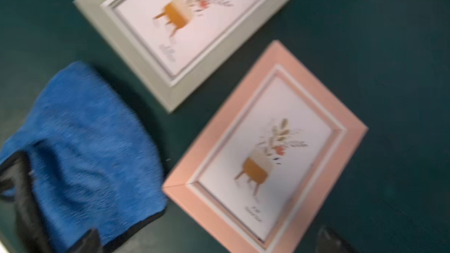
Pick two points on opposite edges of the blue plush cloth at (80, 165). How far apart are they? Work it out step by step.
True span ≈ 13.3 cm
Opposite edges: (33, 105), (129, 227)
Span in pixels = sqrt((129 - 33)^2 + (227 - 105)^2) = 155 px
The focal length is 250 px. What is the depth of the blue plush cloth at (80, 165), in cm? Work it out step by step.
Depth = focal length * true span / span in pixels = 250 * 13.3 / 155 = 21.5 cm
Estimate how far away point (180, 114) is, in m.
0.280
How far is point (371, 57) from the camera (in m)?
0.338
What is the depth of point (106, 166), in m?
0.223
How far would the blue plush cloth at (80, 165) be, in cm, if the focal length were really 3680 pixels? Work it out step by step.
Depth = focal length * true span / span in pixels = 3680 * 13.3 / 155 = 315.8 cm
